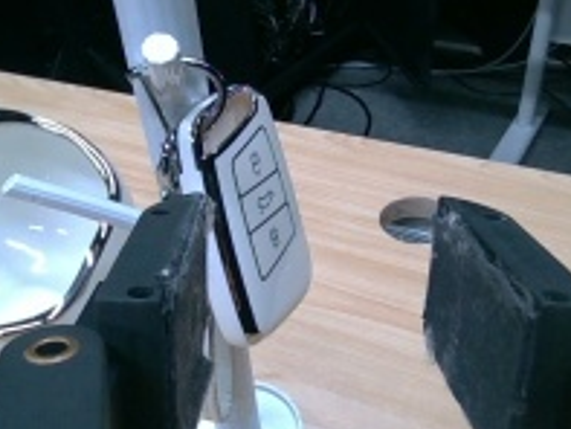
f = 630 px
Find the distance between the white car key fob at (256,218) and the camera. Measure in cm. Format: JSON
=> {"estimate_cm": 17.2}
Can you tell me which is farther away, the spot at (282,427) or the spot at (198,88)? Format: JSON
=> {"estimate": "spot at (282,427)"}
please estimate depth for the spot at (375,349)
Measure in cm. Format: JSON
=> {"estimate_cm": 33.3}
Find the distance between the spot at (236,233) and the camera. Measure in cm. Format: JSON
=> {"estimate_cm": 16.7}
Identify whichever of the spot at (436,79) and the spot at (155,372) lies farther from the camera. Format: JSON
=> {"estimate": "spot at (436,79)"}
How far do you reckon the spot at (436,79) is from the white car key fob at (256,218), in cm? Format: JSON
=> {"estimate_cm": 188.5}
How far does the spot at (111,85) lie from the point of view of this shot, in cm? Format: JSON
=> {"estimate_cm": 158.7}
